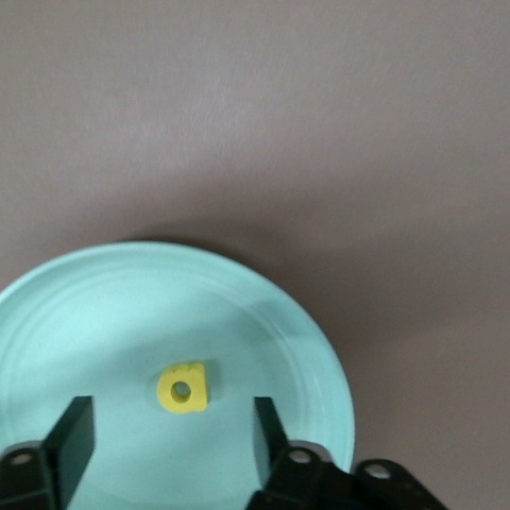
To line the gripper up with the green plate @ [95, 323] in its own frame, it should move 1.7 inches to the left and 1.0 inches up.
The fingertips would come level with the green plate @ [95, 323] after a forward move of 1.8 inches.
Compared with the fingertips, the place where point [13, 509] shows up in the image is lower.
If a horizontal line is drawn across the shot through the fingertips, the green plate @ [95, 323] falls above it.
